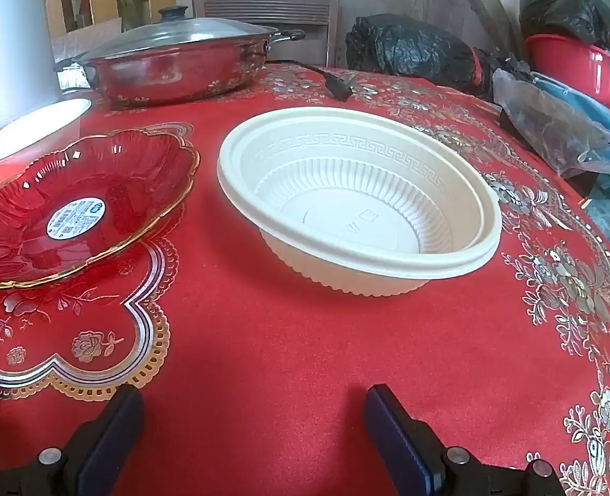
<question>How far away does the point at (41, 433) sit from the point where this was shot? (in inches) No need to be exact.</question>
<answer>Around 3 inches.</answer>
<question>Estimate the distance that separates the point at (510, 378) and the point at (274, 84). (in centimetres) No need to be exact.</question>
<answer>Around 44 centimetres.</answer>
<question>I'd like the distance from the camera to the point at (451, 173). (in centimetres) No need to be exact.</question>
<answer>Around 19 centimetres.</answer>
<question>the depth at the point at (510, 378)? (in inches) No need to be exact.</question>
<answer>Around 6 inches.</answer>
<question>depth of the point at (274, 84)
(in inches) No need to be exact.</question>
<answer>Around 17 inches.</answer>
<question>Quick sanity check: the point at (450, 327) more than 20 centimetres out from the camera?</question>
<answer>Nope.</answer>
